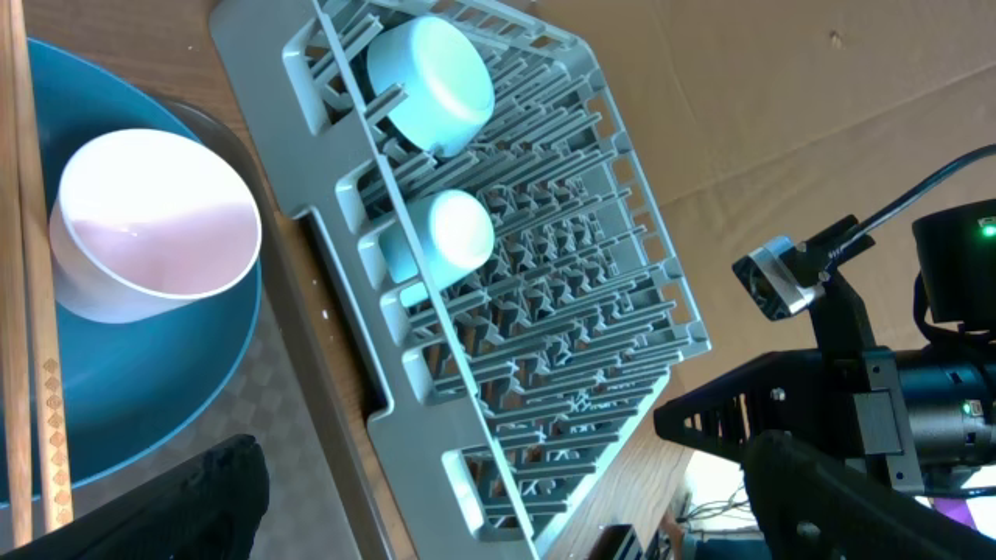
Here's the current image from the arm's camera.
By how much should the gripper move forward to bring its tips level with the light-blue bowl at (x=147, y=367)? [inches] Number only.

5.4

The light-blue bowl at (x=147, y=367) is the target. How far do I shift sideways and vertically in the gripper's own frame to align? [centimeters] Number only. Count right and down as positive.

(-18.0, 8.0)

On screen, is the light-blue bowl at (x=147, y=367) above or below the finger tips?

above

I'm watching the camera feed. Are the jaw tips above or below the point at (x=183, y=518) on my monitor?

above

